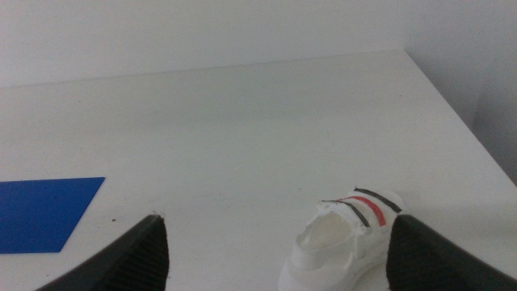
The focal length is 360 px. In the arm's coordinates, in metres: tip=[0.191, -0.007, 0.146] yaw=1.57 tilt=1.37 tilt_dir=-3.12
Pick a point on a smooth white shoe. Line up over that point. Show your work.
Smooth white shoe: at (343, 238)
Where the gripper would land: below the image
Offset right in the image: about 0.041 m
Offset up in the image: about 0.090 m
Image right, in the arm's axes = (cos(yaw), sin(yaw)) = (cos(1.57), sin(1.57)) = (0.001, 1.000)
Image up, in the arm's axes = (-sin(yaw), cos(yaw)) = (-1.000, 0.001)
Move = offset right * image right + offset up * image up = 0.041 * (0.001, 1.000) + 0.090 * (-1.000, 0.001) = (-0.090, 0.041) m
New position = tip + move = (0.191, -0.007) + (-0.090, 0.041) = (0.101, 0.034) m
Length of the move = sqrt((-0.090)^2 + 0.041^2) = 0.099 m
Lined up before the move (within 0.02 m)? 0.099 >= 0.02, so no
